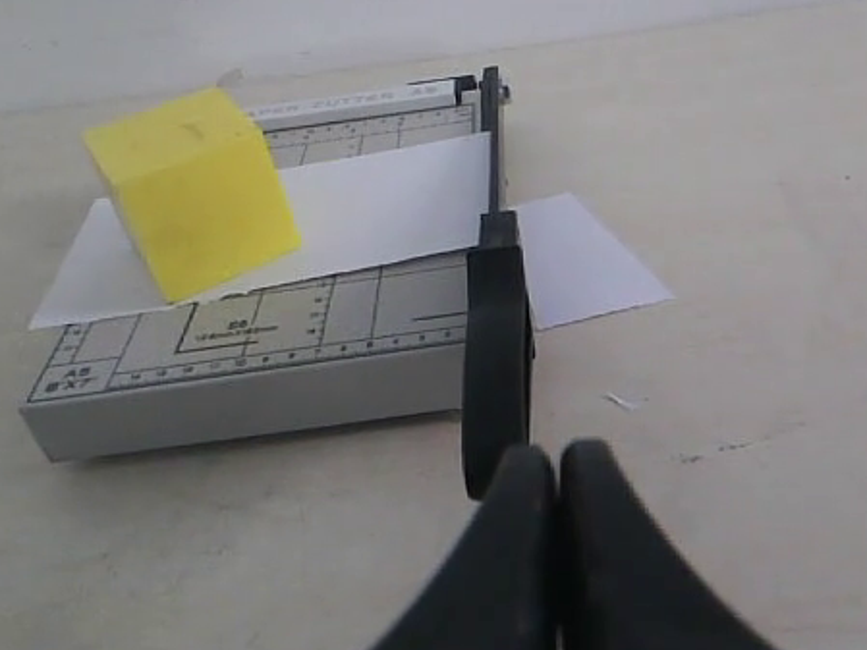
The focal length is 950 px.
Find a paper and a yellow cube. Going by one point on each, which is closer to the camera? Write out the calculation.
Paper: at (584, 276), depth: about 44.9 cm
Yellow cube: at (194, 182), depth: about 38.8 cm
Comparison: 38.8 < 44.9
Answer: yellow cube
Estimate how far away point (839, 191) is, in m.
0.480
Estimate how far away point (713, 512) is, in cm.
33.2
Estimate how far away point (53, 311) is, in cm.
41.2
